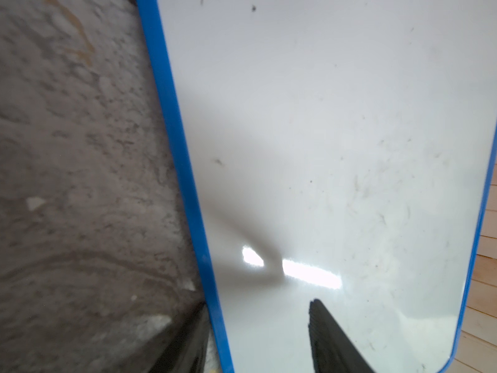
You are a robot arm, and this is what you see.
**Question:** How far are you from the blue-rimmed whiteboard seen at column 333, row 108? Measure from the fingertips. Tell me briefly.
**Answer:** That's about 9.6 centimetres.

